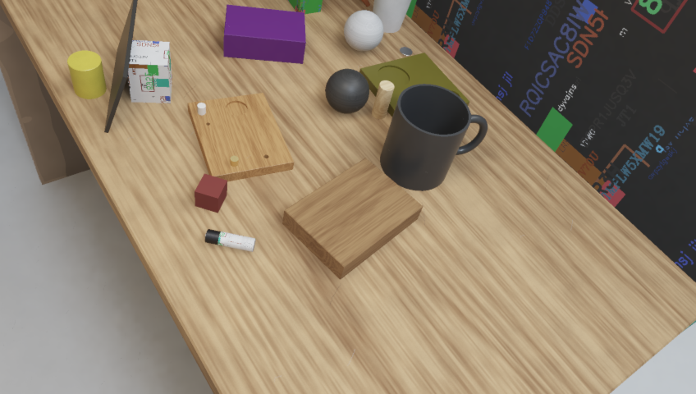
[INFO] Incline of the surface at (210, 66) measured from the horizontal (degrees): 0
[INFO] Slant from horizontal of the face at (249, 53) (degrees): 90
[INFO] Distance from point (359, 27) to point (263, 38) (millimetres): 134
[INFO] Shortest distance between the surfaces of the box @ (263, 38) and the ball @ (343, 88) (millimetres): 68
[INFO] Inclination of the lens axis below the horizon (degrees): 50
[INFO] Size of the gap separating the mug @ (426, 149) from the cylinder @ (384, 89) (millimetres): 41
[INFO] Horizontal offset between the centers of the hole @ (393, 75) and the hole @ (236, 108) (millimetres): 227
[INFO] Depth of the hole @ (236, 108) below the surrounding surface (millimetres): 3
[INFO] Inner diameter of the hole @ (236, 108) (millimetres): 26
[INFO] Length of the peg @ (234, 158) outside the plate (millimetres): 8
